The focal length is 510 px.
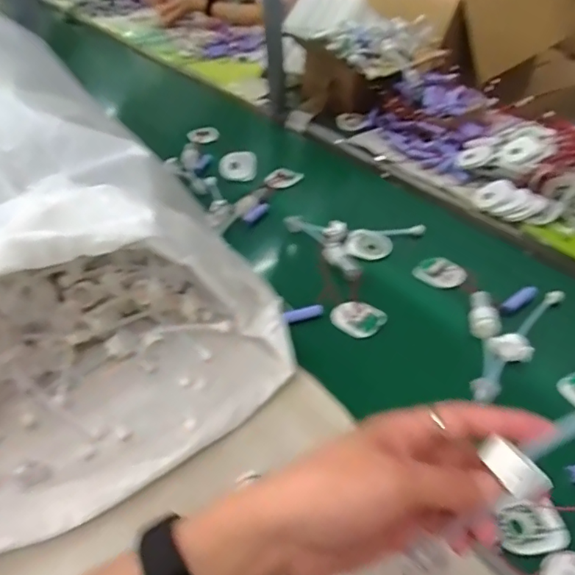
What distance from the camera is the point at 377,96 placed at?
3.482 ft

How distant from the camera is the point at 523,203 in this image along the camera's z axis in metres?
0.780

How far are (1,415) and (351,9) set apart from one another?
1.087 metres

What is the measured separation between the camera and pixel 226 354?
0.577 m

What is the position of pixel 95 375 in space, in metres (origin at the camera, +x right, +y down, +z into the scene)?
(-0.214, 0.098, 0.570)

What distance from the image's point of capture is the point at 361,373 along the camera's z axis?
65.6cm

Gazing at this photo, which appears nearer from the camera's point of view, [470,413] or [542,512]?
[470,413]

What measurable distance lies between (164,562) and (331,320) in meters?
0.404

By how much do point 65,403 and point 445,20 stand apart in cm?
137.5

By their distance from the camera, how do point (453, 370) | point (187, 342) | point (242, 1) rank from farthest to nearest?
point (242, 1), point (453, 370), point (187, 342)

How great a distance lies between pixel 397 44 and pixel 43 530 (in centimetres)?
102.1

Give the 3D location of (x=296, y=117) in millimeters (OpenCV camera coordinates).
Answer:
(20, -371, 1114)

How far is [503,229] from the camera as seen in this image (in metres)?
0.773

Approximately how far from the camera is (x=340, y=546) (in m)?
0.256

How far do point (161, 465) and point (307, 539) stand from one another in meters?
0.246

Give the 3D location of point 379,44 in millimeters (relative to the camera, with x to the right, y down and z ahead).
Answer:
(187, -492, 1035)

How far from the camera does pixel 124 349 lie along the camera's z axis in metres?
0.592

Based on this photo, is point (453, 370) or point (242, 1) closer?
point (453, 370)

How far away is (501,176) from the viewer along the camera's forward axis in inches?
32.97

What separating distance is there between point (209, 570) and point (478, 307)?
1.537 ft

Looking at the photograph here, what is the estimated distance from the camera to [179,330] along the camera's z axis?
586 mm

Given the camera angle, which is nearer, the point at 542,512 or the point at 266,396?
the point at 542,512

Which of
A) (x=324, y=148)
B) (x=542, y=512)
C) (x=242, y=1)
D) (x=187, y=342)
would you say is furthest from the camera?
(x=242, y=1)
